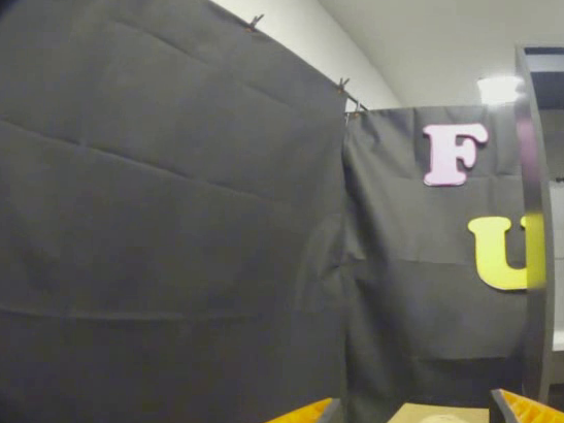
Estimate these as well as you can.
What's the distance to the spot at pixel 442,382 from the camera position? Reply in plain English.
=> The spot at pixel 442,382 is at a depth of 92.4 cm.
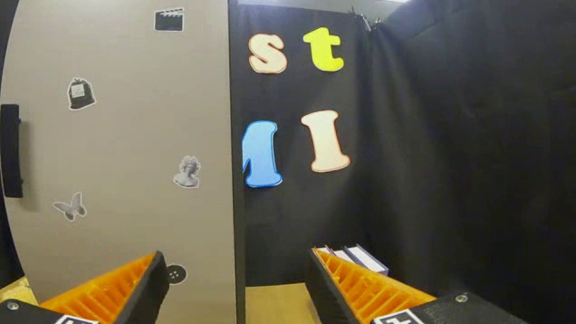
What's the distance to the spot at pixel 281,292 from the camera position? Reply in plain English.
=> The spot at pixel 281,292 is at a depth of 82.9 cm.
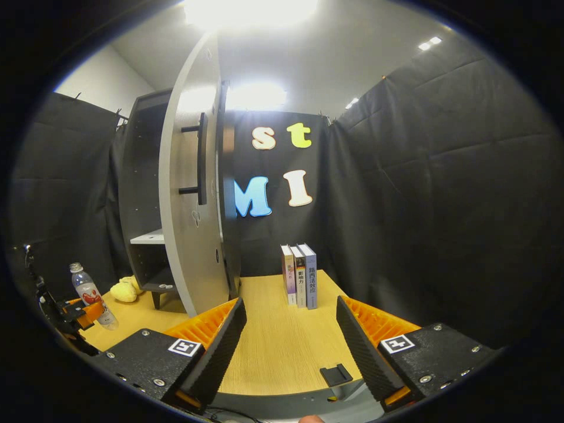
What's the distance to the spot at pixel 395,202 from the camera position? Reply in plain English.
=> The spot at pixel 395,202 is at a depth of 76.5 cm.
